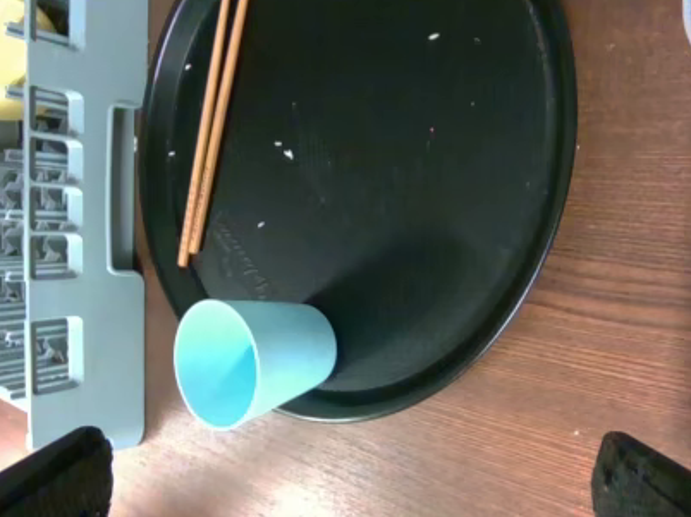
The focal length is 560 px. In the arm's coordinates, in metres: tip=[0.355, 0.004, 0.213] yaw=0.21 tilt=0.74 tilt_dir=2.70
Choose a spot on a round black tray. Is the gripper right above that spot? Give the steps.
Round black tray: pixel (391, 193)
Spot straight below the gripper: (618, 325)
Offset right in the picture ≈ -0.131 m
Offset up in the picture ≈ 0.073 m
Picture right, in the arm's axes = (cos(yaw), sin(yaw)) = (cos(0.21), sin(0.21)) = (0.978, 0.208)
Picture up, in the arm's axes = (-sin(yaw), cos(yaw)) = (-0.208, 0.978)
Move = offset right × picture right + offset up × picture up = -0.131 × (0.978, 0.208) + 0.073 × (-0.208, 0.978) = (-0.143, 0.044) m
Goal = tip + move = (0.355, 0.004) + (-0.143, 0.044) = (0.212, 0.048) m
Distance to move = √((-0.143)² + 0.044²) = 0.150 m
Lined up (within 0.02 m)? 0.150 ≥ 0.02, so no
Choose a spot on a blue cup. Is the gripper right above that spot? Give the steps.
Blue cup: pixel (256, 349)
Spot straight below the gripper: (618, 325)
Offset right in the picture ≈ -0.164 m
Offset up in the picture ≈ -0.017 m
Picture right, in the arm's axes = (cos(yaw), sin(yaw)) = (cos(0.21), sin(0.21)) = (0.978, 0.208)
Picture up, in the arm's axes = (-sin(yaw), cos(yaw)) = (-0.208, 0.978)
Move = offset right × picture right + offset up × picture up = -0.164 × (0.978, 0.208) + (-0.017) × (-0.208, 0.978) = (-0.157, -0.051) m
Goal = tip + move = (0.355, 0.004) + (-0.157, -0.051) = (0.198, -0.047) m
Distance to move = √((-0.157)² + (-0.051)²) = 0.165 m
Lined up (within 0.02 m)? 0.165 ≥ 0.02, so no
